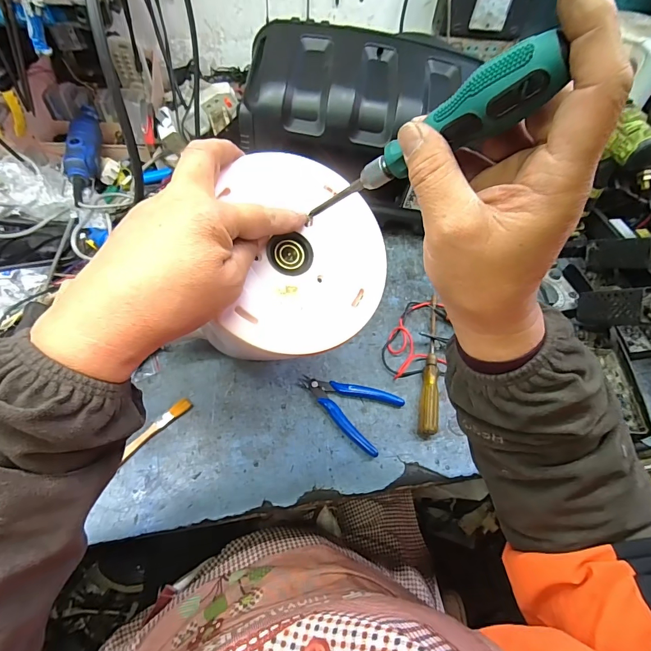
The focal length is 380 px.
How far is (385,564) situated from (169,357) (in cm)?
43.0

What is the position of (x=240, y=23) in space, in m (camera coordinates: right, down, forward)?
(-0.160, -0.569, 0.715)

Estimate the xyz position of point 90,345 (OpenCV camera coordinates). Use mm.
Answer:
(-118, 10, 191)

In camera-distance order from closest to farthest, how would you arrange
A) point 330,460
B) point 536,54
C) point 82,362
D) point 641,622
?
point 536,54 < point 82,362 < point 641,622 < point 330,460

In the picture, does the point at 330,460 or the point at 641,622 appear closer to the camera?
the point at 641,622

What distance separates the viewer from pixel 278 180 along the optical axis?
302 mm

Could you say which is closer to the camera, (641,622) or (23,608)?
(23,608)

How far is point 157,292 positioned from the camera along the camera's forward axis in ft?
0.671

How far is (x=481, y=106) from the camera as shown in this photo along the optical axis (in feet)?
0.604

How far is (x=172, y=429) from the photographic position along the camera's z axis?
17.01 inches

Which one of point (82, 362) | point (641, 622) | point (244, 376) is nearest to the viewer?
point (82, 362)

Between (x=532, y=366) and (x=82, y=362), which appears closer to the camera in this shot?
(x=82, y=362)

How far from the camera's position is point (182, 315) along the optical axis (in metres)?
0.217

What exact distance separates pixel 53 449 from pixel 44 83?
0.766 metres

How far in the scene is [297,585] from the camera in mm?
354

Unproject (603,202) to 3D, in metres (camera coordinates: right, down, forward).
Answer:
(0.465, -0.206, 0.635)

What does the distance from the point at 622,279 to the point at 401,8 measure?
2.092 ft

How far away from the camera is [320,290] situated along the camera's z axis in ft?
0.982

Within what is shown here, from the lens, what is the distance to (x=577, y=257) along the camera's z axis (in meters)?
0.651

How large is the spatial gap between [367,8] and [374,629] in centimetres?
93.3

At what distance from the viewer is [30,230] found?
1.836 ft

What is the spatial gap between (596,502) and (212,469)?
0.345 metres

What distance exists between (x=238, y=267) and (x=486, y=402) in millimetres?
187
